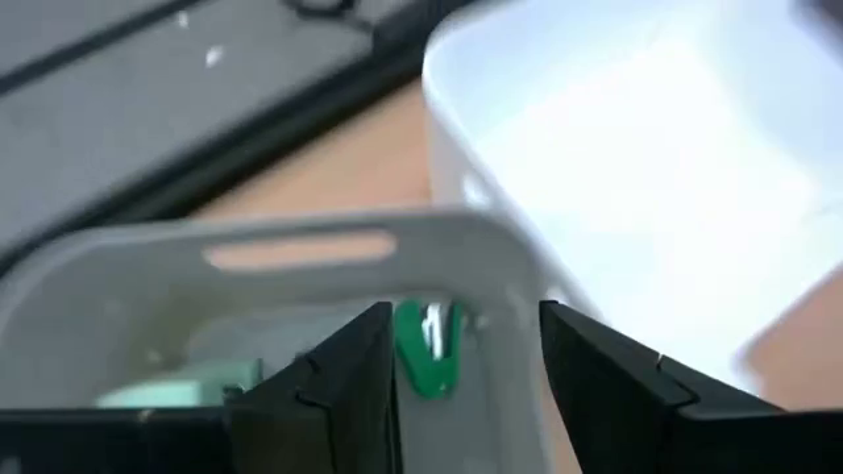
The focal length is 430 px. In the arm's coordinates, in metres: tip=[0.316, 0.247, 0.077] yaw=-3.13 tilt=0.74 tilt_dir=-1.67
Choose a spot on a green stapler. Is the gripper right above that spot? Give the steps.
Green stapler: at (432, 349)
Where the gripper would land: (435, 351)
Error right in the picture ≈ -0.001 m
Error up in the picture ≈ 0.000 m
Picture right, in the arm's axes = (cos(yaw), sin(yaw)) = (cos(-3.13), sin(-3.13)) = (-1.000, -0.012)
Picture up, in the arm's axes = (-sin(yaw), cos(yaw)) = (0.012, -1.000)
Move = error right × picture right + error up × picture up = -0.001 × (-1.000, -0.012) + 0.000 × (0.012, -1.000) = (0.001, 0.000) m
Goal = tip + move = (0.316, 0.247) + (0.001, 0.000) = (0.317, 0.247) m
Length of the move = √(0.001² + 0.000²) = 0.001 m
Lined up (within 0.02 m)? 0.001 < 0.02, so yes
